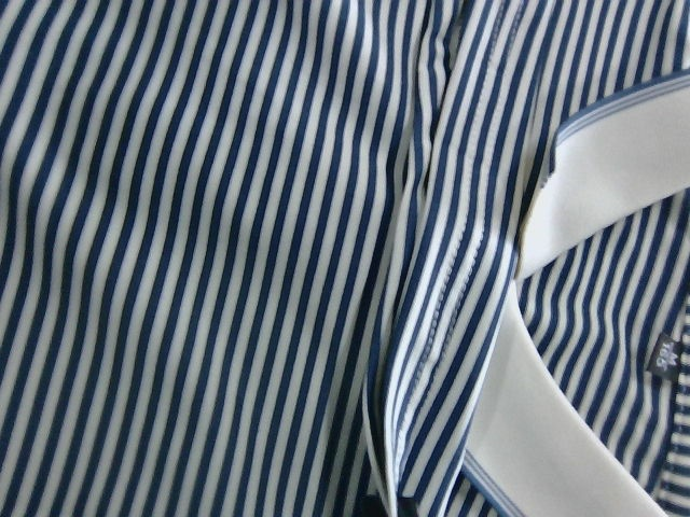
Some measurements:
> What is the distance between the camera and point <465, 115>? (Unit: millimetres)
I'd say 168 mm.
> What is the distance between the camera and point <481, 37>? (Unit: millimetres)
I'd say 171 mm.
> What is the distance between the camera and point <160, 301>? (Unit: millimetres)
I'd say 148 mm.
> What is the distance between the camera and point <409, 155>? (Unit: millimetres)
I'd say 163 mm.
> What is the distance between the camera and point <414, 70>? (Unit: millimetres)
I'd say 170 mm.
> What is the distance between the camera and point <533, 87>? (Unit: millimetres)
I'd say 173 mm.
